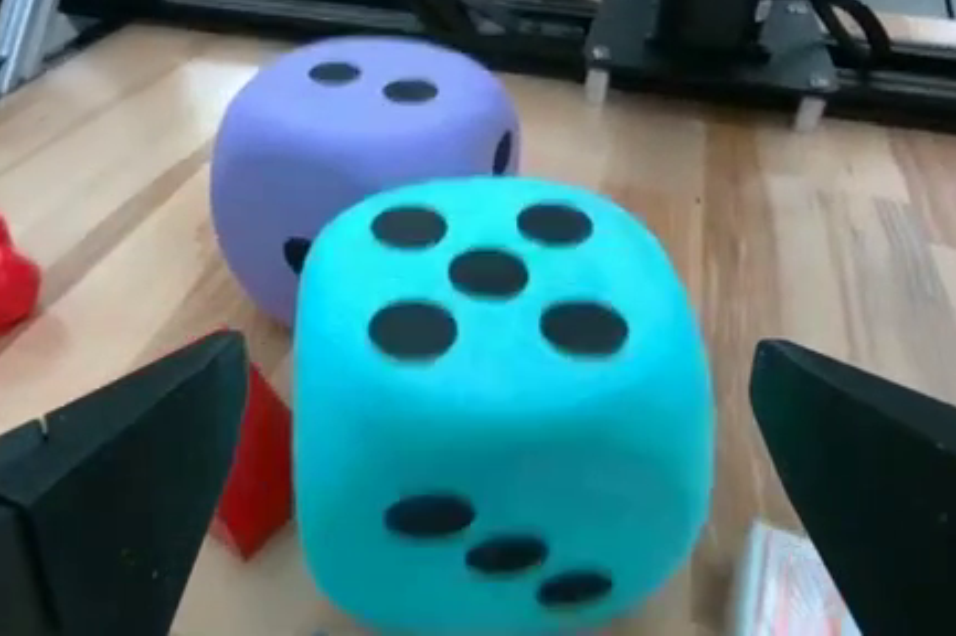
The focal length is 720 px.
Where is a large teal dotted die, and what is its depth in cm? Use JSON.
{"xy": [489, 391], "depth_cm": 12.5}
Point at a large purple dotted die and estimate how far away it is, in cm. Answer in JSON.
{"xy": [358, 151], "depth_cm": 20.1}
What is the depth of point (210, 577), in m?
0.178
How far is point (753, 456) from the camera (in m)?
0.208
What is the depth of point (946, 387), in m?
0.229
